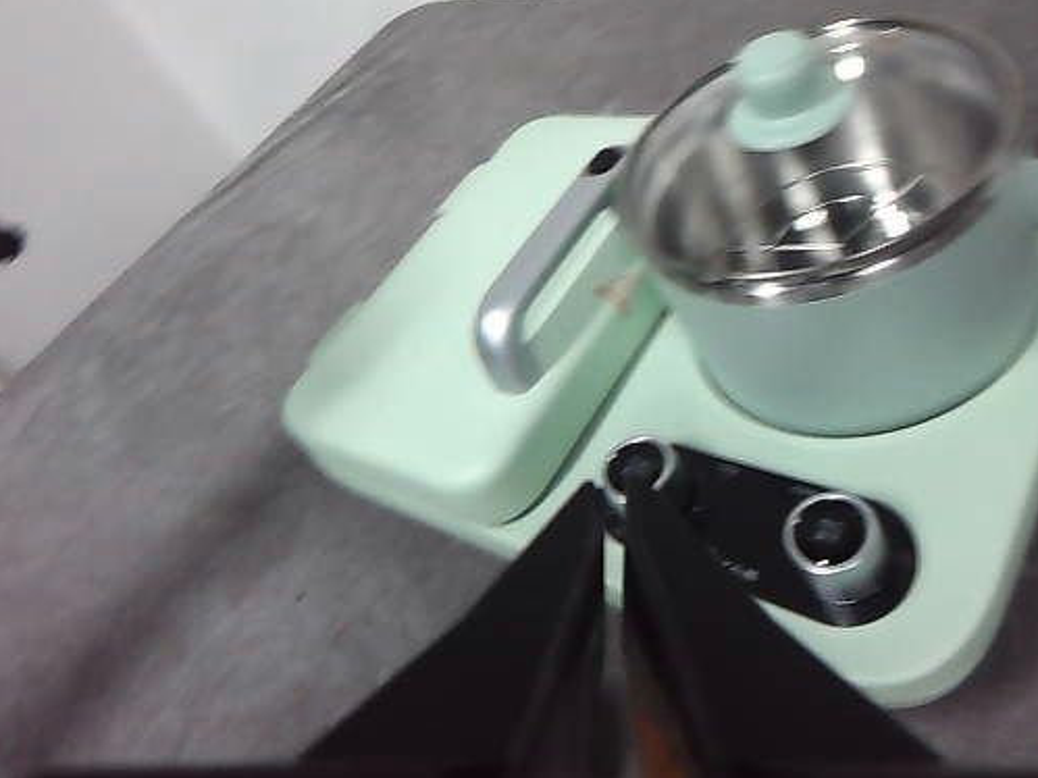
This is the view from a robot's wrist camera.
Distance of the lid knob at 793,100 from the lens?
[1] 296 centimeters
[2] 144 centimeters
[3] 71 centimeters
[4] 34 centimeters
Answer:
[4] 34 centimeters
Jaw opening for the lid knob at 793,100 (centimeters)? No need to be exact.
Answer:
4 centimeters.
